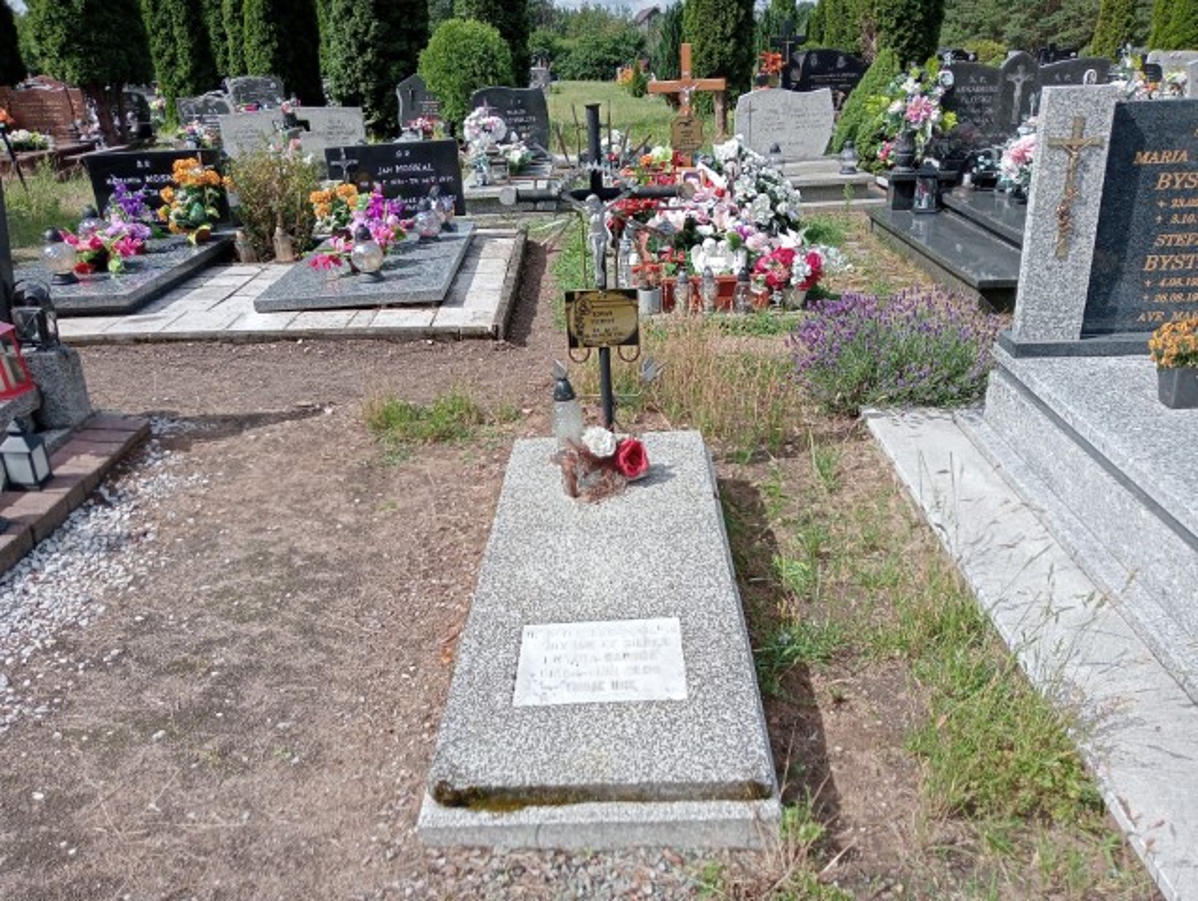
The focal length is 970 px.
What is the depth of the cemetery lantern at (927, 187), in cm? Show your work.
Opposite edges: (928, 161), (924, 213)
True size ~ 34.5 cm
Size in the image = sqrt((928 - 924)**2 + (213 - 161)**2) = 52 px
Depth = focal length * true size / size in the image = 970 * 34.5 / 52 = 643.6 cm
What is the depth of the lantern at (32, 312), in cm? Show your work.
Opposite edges: (30, 282), (39, 350)
True size ~ 26.2 cm
Size in the image = sqrt((39 - 30)**2 + (350 - 282)**2) = 69 px
Depth = focal length * true size / size in the image = 970 * 26.2 / 69 = 368.3 cm
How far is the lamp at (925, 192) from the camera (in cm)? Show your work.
Opposite edges: (929, 164), (924, 213)
True size ~ 32.2 cm
Size in the image = sqrt((929 - 924)**2 + (213 - 164)**2) = 49 px
Depth = focal length * true size / size in the image = 970 * 32.2 / 49 = 637.4 cm
